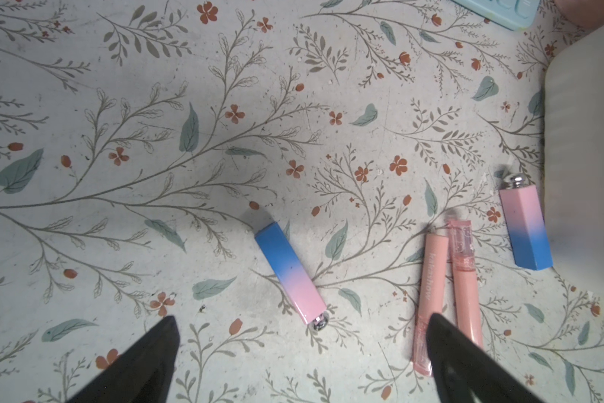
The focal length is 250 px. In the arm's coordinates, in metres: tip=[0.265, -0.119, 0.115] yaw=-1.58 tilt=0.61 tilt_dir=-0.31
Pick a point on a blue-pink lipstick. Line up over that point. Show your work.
Blue-pink lipstick: pixel (290, 273)
Going straight down, the gripper lands at: (276, 277)
Error right in the picture ≈ 0.009 m
Error up in the picture ≈ 0.002 m
Picture right, in the arm's axes = (cos(yaw), sin(yaw)) = (cos(-1.58), sin(-1.58)) = (-0.009, -1.000)
Picture up, in the arm's axes = (-sin(yaw), cos(yaw)) = (1.000, -0.009)
Move = error right × picture right + error up × picture up = 0.009 × (-0.009, -1.000) + 0.002 × (1.000, -0.009) = (0.002, -0.009) m
Goal = tip + move = (0.265, -0.119) + (0.002, -0.009) = (0.267, -0.128) m
Distance to move = √(0.002² + (-0.009)²) = 0.009 m
Lined up before the move (within 0.02 m)? 0.009 < 0.02, so yes
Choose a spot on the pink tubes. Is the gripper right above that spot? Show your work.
Pink tubes: pixel (433, 282)
Going straight down, the gripper lands at: (276, 277)
Error right in the picture ≈ 0.127 m
Error up in the picture ≈ -0.011 m
Picture right, in the arm's axes = (cos(yaw), sin(yaw)) = (cos(-1.58), sin(-1.58)) = (-0.009, -1.000)
Picture up, in the arm's axes = (-sin(yaw), cos(yaw)) = (1.000, -0.009)
Move = error right × picture right + error up × picture up = 0.127 × (-0.009, -1.000) + (-0.011) × (1.000, -0.009) = (-0.012, -0.127) m
Goal = tip + move = (0.265, -0.119) + (-0.012, -0.127) = (0.253, -0.246) m
Distance to move = √((-0.012)² + (-0.127)²) = 0.128 m
Lined up (within 0.02 m)? 0.128 ≥ 0.02, so no
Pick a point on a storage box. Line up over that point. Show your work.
Storage box: pixel (593, 156)
Going straight down, the gripper lands at: (276, 277)
Error right in the picture ≈ 0.251 m
Error up in the picture ≈ 0.083 m
Picture right, in the arm's axes = (cos(yaw), sin(yaw)) = (cos(-1.58), sin(-1.58)) = (-0.009, -1.000)
Picture up, in the arm's axes = (-sin(yaw), cos(yaw)) = (1.000, -0.009)
Move = error right × picture right + error up × picture up = 0.251 × (-0.009, -1.000) + 0.083 × (1.000, -0.009) = (0.081, -0.252) m
Goal = tip + move = (0.265, -0.119) + (0.081, -0.252) = (0.346, -0.371) m
Distance to move = √(0.081² + (-0.252)²) = 0.265 m
Lined up before the move (within 0.02 m)? 0.265 ≥ 0.02, so no
